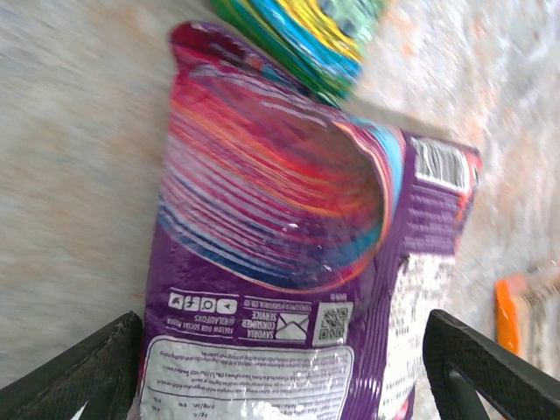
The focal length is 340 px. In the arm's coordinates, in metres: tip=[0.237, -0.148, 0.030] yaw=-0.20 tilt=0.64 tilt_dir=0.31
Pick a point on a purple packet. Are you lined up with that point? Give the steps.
Purple packet: at (280, 227)
Spot straight below the gripper: (283, 329)
Error right in the image ~ -0.004 m
Error up in the image ~ 0.031 m
Image right, in the arm's axes = (cos(yaw), sin(yaw)) = (cos(-0.20), sin(-0.20)) = (0.980, -0.199)
Image up, in the arm's axes = (-sin(yaw), cos(yaw)) = (0.199, 0.980)
Move = error right * image right + error up * image up = -0.004 * (0.980, -0.199) + 0.031 * (0.199, 0.980) = (0.002, 0.031) m
New position = tip + move = (0.237, -0.148) + (0.002, 0.031) = (0.239, -0.117) m
Length of the move = sqrt(0.002**2 + 0.031**2) = 0.031 m
Lined up (within 0.02 m)? 0.031 >= 0.02, so no
